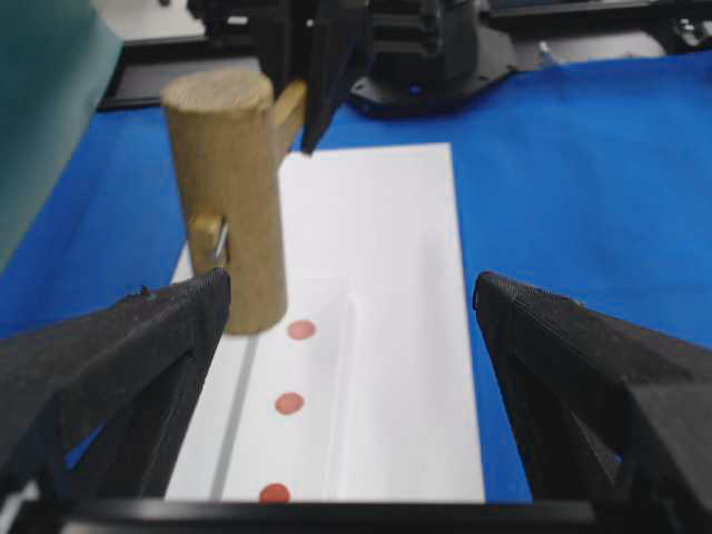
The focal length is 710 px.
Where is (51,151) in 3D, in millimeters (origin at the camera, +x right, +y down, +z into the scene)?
(-282, -107, 679)

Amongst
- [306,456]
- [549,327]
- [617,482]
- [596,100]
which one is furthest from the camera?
[596,100]

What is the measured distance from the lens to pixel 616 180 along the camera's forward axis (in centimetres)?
58.6

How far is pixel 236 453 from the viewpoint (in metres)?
0.391

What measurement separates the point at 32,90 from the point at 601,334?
2.211ft

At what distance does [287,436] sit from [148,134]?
0.442m

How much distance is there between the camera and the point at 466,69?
0.710m

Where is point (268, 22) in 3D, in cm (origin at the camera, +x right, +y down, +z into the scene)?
(-3.5, -11.0, 32.4)

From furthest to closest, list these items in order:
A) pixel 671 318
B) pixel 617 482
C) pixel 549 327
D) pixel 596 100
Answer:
pixel 596 100, pixel 671 318, pixel 549 327, pixel 617 482

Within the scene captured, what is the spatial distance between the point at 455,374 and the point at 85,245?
337 millimetres

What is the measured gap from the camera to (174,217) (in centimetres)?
61.4

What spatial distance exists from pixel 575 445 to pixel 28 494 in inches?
3.58

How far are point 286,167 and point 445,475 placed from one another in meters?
0.352

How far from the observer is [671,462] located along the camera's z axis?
8.7 cm

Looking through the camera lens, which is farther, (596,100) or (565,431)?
(596,100)

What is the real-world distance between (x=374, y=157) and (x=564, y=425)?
0.532 metres

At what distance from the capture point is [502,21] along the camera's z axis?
82.8cm

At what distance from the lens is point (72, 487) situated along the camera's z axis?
0.317 ft

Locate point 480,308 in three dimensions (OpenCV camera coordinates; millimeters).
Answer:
(31, 10, 160)

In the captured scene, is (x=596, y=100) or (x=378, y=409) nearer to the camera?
(x=378, y=409)

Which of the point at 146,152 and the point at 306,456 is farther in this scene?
the point at 146,152

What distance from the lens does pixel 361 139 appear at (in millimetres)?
677

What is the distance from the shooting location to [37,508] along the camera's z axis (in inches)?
3.40
